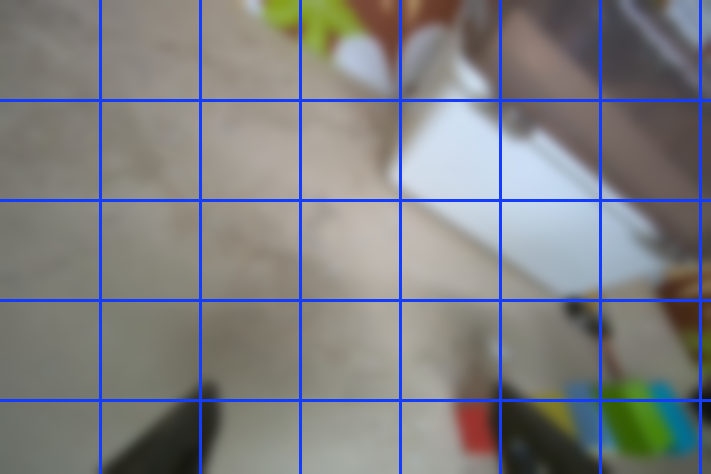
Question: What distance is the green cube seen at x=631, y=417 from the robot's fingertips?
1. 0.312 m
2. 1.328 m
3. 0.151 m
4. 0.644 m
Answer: 3

